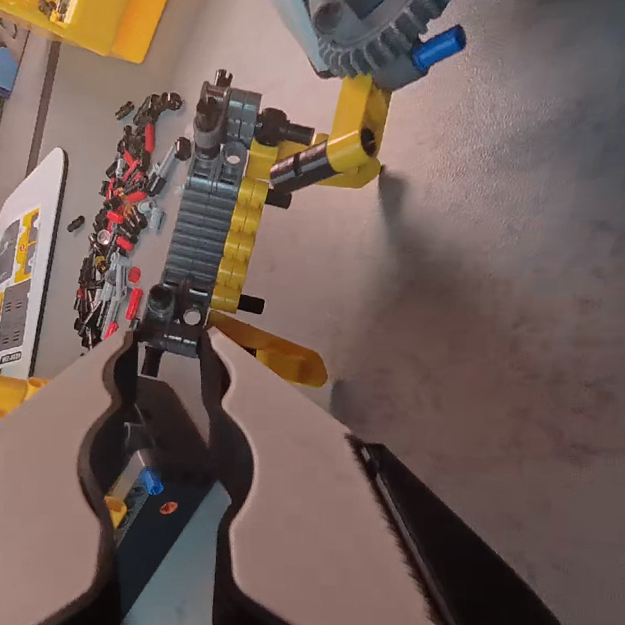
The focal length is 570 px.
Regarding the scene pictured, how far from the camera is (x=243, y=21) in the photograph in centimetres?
26.9

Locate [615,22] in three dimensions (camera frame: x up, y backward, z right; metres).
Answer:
(0.060, -0.152, 0.060)

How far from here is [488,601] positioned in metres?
0.074

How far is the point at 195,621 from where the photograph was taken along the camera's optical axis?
0.596 ft

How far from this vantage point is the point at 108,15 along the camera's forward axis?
302 millimetres

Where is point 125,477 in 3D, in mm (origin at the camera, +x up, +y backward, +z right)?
(-56, -176, -64)

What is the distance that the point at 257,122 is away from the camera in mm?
164

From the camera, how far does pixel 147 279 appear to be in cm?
27.0

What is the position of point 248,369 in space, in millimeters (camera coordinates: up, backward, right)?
(-12, -116, -14)

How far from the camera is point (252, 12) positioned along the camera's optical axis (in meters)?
0.265

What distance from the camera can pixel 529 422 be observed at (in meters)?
0.134

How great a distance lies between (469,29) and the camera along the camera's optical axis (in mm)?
179
